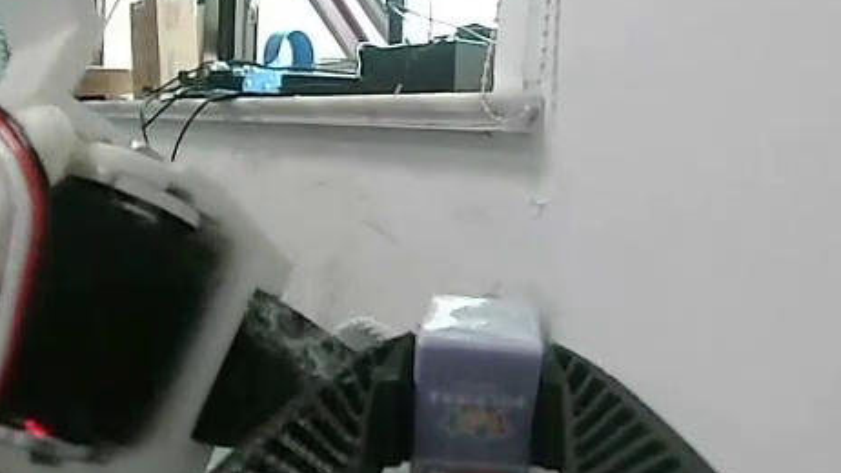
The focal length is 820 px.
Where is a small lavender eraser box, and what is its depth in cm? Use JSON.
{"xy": [472, 457], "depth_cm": 11.9}
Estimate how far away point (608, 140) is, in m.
0.605
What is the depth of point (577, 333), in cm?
62.2
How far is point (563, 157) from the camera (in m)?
0.642
